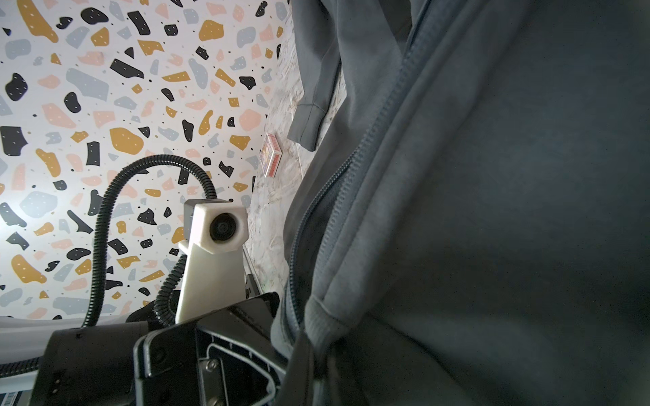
The small flat colourful printed box at pixel (271, 156) — depth? Answer: 45cm.
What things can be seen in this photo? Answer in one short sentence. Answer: A grey zip-up garment, a small red and white box, a robot gripper with a camera and black cable, and a speckled patterned backdrop.
depth from camera for the point at (220, 307) Answer: 17cm.
Which sits further from the lens, the point at (217, 364) or the point at (415, 140)? Answer: The point at (217, 364).
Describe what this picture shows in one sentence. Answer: A robot gripper is at the edge of a dark grey garment with a zip, which lies on a pale marbled surface beside a colourful terrazzo-style pattern.
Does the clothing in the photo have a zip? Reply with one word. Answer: Yes
Can you tell how far the point at (55, 159) is from the camera? Answer: 50cm.
